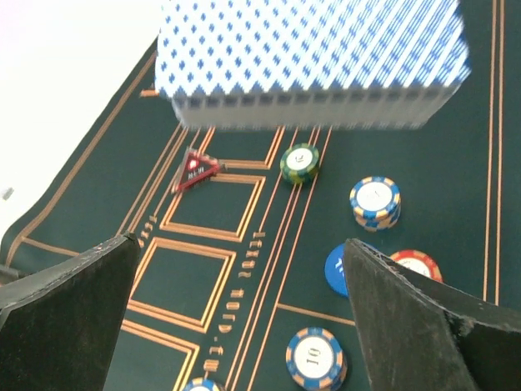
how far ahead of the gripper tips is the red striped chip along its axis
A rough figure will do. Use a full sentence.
Measured along the approach axis, the fingertips are short of the red striped chip by 6 centimeters.
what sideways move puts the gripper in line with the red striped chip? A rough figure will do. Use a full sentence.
The sideways correction needed to align the end effector with the red striped chip is 13 centimeters right.
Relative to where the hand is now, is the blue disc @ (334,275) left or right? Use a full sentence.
To line up with the blue disc @ (334,275), the gripper must shift right.
